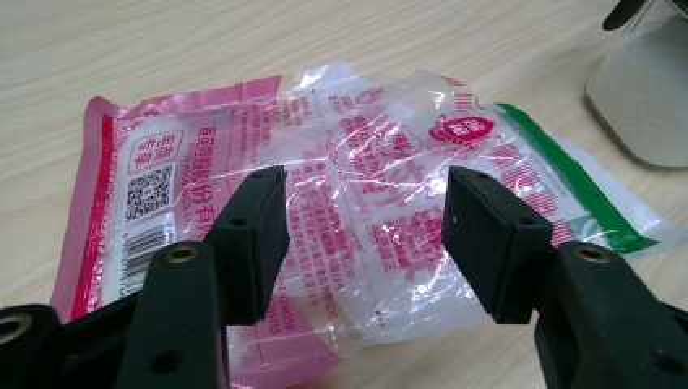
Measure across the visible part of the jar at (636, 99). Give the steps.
Actual size ≈ 6.7 cm
Opposite edges: (636, 28), (636, 158)
Size in pixels = 158 - 28 = 130 px
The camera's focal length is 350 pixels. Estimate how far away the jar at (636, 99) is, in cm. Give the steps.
Depth = focal length · actual size / size in pixels = 350 · 6.7 / 130 = 18.0 cm
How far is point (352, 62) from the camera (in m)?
0.23
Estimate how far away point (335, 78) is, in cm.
19.6
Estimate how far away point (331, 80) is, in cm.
19.6
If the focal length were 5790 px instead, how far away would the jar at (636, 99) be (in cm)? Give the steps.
Depth = focal length · actual size / size in pixels = 5790 · 6.7 / 130 = 298.4 cm
